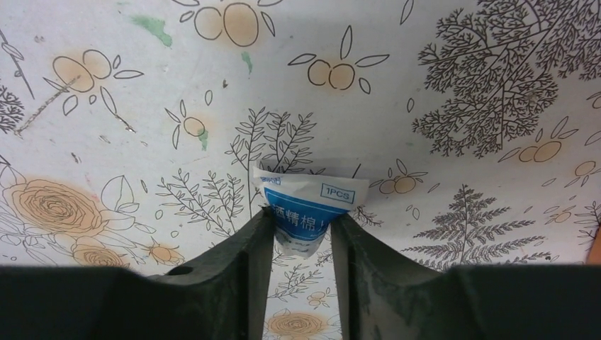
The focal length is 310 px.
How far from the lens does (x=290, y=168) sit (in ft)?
0.43

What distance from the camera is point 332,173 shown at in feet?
0.44

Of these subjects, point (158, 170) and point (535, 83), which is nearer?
point (535, 83)

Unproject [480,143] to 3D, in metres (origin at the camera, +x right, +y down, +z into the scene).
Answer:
(0.073, -0.012, 0.125)

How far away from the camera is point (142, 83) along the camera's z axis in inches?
4.18

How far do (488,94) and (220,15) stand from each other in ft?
0.32

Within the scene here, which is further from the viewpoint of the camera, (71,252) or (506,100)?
(71,252)

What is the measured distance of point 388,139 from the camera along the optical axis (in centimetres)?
12.3

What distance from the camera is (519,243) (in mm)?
171

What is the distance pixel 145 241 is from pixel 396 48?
152 millimetres

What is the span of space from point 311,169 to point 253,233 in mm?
41

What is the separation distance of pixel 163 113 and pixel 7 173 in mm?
80

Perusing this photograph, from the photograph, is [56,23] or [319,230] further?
[319,230]

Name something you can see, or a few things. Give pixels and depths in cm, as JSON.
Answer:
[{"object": "packet", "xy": [312, 195], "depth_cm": 12.8}]

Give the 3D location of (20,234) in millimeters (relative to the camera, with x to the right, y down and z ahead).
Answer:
(-147, 32, 158)

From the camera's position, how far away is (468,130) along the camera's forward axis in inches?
4.77

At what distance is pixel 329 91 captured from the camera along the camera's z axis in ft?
0.36

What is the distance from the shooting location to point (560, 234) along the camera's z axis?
0.17 metres
